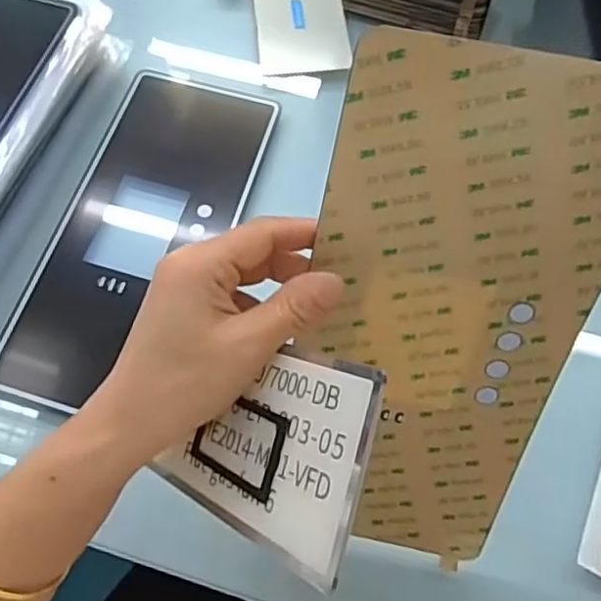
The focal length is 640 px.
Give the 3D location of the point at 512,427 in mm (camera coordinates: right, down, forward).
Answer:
(108, 64, 350)

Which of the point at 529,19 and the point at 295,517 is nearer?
the point at 295,517

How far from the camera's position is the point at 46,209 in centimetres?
47.2

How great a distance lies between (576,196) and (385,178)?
0.256 feet

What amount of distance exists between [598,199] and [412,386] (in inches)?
5.01

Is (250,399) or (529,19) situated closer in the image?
(250,399)

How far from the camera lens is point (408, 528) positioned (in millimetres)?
393

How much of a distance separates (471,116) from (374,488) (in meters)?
0.22

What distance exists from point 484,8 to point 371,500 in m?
0.42

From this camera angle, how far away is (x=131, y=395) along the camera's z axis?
268mm

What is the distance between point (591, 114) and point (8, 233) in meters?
0.38

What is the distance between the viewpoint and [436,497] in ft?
1.25

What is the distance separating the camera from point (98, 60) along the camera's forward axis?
48.9cm

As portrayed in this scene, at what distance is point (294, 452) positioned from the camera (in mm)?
261

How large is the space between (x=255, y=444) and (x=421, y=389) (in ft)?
0.34

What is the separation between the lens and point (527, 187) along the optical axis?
0.888ft

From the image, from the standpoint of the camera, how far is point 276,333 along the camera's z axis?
0.906 feet

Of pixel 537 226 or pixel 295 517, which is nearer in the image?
pixel 295 517

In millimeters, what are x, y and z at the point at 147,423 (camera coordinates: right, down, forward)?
(-63, 49, 265)

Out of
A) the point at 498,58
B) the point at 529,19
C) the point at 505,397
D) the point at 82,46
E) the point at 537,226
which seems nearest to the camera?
the point at 498,58

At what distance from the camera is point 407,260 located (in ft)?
0.97

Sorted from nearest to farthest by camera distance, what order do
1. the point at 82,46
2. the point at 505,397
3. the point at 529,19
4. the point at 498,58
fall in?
the point at 498,58, the point at 505,397, the point at 82,46, the point at 529,19

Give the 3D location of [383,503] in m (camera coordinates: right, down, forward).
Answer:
(0.046, 0.114, 0.386)
